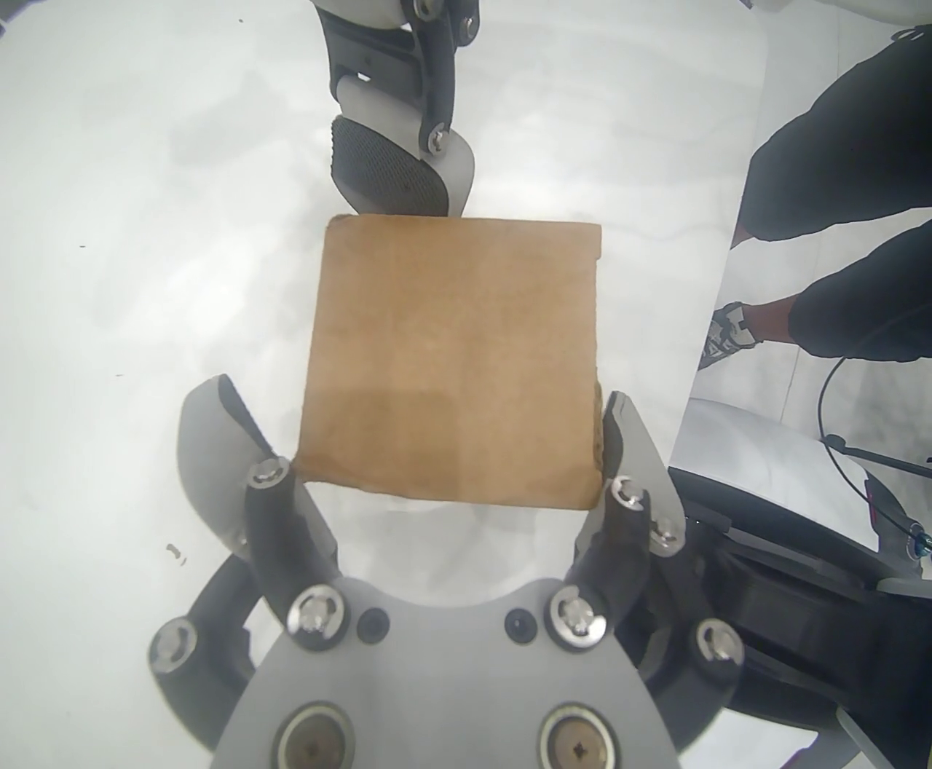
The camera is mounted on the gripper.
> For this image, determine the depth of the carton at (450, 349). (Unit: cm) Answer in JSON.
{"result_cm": 9.9}
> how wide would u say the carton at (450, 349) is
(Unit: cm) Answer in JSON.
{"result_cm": 8.1}
